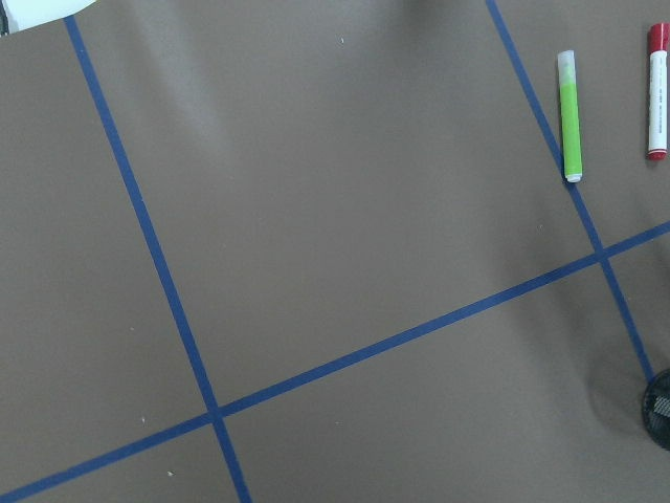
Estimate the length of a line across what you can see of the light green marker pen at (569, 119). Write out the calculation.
Physical size ≈ 13.6 cm
Edges: (566, 51), (573, 181)
Size in the image = sqrt((573 - 566)^2 + (181 - 51)^2) = 130 px
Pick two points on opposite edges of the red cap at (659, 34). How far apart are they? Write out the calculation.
Physical size ≈ 2.8 cm
Edges: (659, 23), (659, 49)
Size in the image = 49 - 23 = 26 px
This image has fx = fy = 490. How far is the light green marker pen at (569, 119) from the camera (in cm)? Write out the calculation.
Distance = focal length * physical size / size in the image = 490 * 13.6 / 130 = 51.3 cm
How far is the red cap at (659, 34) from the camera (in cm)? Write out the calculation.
Distance = focal length * physical size / size in the image = 490 * 2.8 / 26 = 52.8 cm
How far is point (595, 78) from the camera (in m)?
0.505
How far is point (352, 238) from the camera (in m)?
0.466
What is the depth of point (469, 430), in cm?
45.8
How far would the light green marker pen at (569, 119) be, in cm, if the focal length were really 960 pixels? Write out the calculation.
Distance = focal length * physical size / size in the image = 960 * 13.6 / 130 = 100.4 cm
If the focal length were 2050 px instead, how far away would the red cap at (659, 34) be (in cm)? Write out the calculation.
Distance = focal length * physical size / size in the image = 2050 * 2.8 / 26 = 220.8 cm
